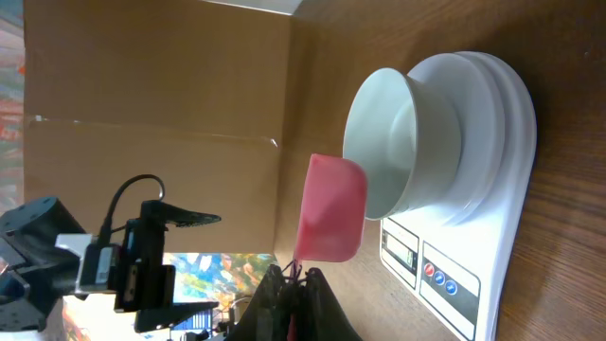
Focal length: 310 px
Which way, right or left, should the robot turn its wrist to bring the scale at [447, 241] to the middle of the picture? Right.
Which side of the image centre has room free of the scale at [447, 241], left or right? Left.
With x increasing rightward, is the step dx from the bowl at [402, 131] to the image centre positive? No.
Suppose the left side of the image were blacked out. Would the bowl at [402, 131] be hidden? No.
